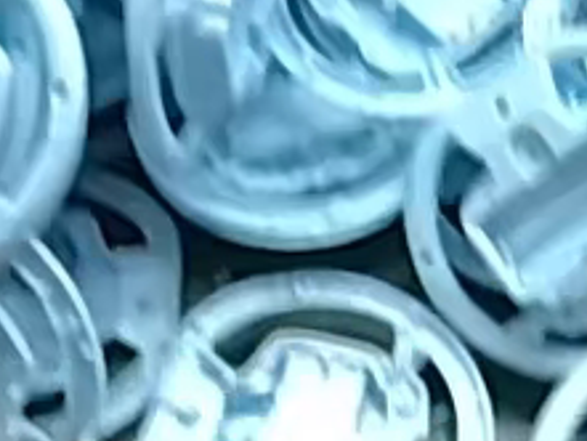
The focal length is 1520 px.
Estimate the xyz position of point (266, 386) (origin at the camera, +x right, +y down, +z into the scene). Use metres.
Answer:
(-0.008, 0.052, 0.474)

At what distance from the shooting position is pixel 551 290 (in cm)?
44.7

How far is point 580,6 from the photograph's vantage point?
48.0cm

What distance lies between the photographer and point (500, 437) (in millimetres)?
455

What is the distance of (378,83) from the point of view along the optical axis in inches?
19.57

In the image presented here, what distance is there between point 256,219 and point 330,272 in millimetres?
29

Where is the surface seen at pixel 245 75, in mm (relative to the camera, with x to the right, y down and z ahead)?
(-15, -45, 476)

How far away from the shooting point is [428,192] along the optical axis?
47.2cm

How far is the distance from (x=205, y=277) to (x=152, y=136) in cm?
7.4

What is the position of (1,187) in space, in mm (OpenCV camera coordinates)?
(-79, -9, 421)

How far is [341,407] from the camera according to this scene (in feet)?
1.551

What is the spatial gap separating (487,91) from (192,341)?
120 mm

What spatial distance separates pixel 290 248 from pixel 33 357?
96 millimetres

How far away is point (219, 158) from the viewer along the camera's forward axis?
496 millimetres

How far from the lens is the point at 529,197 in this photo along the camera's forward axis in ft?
1.474

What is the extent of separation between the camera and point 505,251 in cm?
45.3
